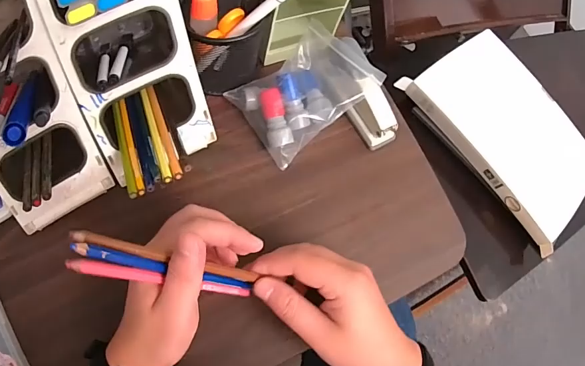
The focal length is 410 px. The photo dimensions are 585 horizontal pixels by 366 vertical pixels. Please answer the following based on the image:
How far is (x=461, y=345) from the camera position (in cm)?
111.4

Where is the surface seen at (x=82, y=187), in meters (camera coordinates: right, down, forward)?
(-0.196, -0.003, 0.344)

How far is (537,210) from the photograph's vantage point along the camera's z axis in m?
0.522

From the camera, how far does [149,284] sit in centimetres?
26.1

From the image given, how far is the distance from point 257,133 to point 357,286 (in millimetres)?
192

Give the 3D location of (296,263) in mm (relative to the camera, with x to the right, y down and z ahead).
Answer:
(3, 61, 307)

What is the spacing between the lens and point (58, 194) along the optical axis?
0.333 metres

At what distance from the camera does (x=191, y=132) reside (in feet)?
1.235

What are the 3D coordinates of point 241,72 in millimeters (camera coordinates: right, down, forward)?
(-58, -124, 443)

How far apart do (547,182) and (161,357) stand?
0.571 metres

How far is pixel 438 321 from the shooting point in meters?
1.129

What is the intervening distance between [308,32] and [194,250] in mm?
286

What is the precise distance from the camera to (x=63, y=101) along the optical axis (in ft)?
0.974

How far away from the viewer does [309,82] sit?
0.425 meters

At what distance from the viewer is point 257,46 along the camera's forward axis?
1.440 feet
